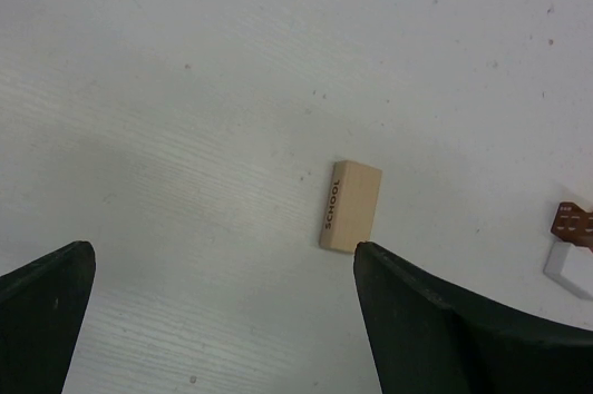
Counting the brown block at (x=351, y=203) and the white block at (x=569, y=265), how many lie further left in the image than the white block at (x=569, y=265): one or none? One.
To keep the brown block at (x=351, y=203) from colliding with the white block at (x=569, y=265), which sideways direction in the image should it not be moved, right or left? Right.
Pushing a blind up over this picture from the bottom, which disappears first: the brown block at (x=351, y=203) or the white block at (x=569, y=265)? The white block.
